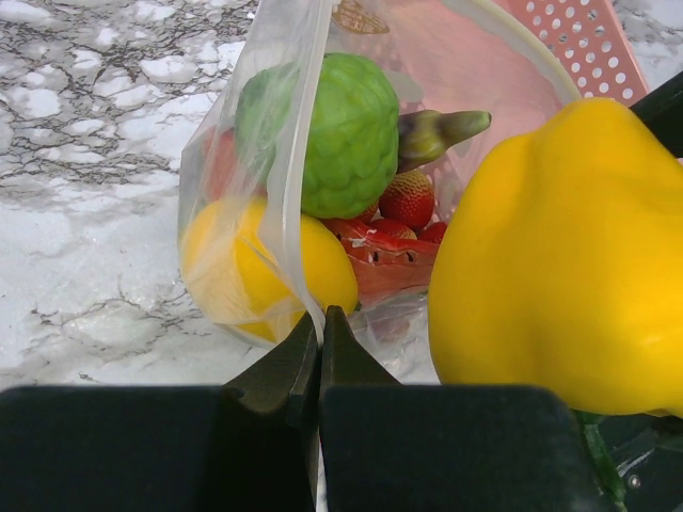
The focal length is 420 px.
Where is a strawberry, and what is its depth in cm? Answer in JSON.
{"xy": [407, 202], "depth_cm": 22.9}
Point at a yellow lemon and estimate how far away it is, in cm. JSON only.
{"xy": [233, 282], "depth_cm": 17.1}
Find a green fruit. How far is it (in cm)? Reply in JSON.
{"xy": [352, 152], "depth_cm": 16.0}
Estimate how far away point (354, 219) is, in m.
0.217
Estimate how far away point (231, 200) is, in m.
0.175
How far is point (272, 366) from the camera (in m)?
0.089
